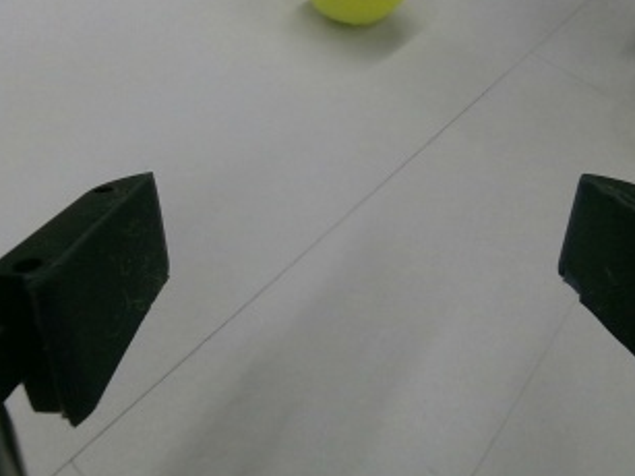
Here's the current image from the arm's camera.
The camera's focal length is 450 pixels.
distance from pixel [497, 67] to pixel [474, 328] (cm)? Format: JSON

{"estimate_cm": 17.1}

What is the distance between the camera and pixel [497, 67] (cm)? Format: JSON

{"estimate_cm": 25.9}

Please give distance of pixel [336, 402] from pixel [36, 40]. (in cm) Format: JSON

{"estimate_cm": 22.9}

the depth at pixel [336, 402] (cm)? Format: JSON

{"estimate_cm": 14.4}

